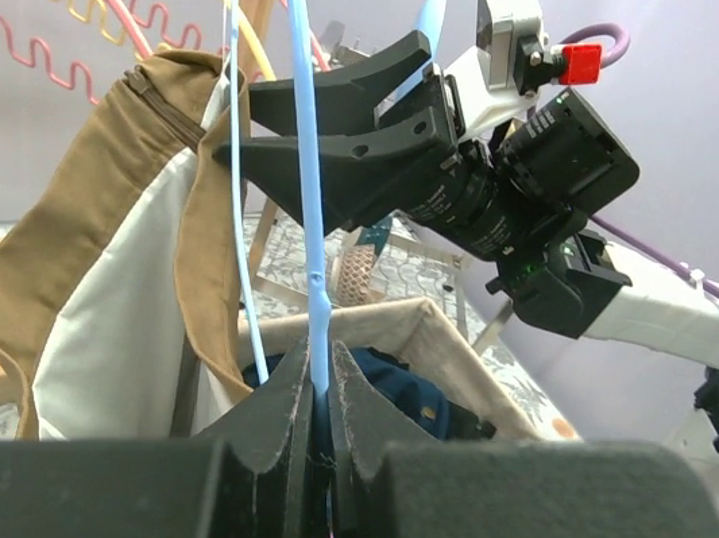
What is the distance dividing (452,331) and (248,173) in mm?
480

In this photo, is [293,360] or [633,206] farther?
[633,206]

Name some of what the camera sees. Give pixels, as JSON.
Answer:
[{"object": "hanger", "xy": [305, 158]}]

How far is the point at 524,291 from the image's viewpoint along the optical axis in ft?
1.19

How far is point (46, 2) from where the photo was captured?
667mm

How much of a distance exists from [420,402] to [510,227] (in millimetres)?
303

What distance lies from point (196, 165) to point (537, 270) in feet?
0.73

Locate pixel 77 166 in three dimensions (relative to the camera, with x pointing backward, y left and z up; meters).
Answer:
(-0.261, 0.144, 0.052)

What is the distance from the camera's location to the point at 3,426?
1.844 feet

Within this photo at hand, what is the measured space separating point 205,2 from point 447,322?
58.0 cm

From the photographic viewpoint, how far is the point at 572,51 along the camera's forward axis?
0.26 meters

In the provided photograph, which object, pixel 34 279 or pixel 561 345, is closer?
pixel 34 279

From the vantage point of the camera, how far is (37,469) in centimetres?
3.1

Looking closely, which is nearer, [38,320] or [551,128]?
[38,320]

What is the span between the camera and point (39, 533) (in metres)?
0.03

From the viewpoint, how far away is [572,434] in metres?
0.92

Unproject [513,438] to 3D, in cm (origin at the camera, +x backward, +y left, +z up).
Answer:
(-64.1, -18.4, -20.4)

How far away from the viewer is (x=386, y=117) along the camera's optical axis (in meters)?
0.32
